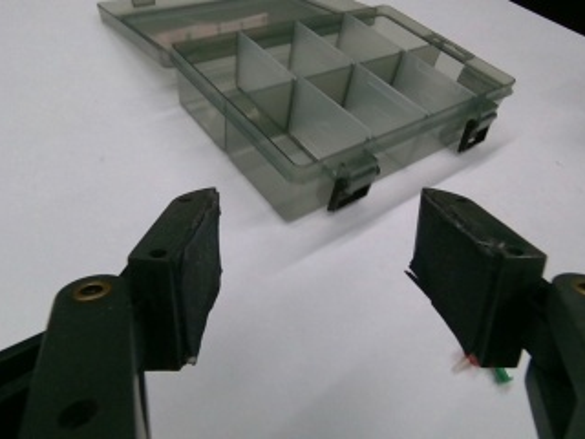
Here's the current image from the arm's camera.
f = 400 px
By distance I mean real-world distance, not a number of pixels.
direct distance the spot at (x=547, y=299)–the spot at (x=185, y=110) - 24 cm
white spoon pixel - can't see any white spoon
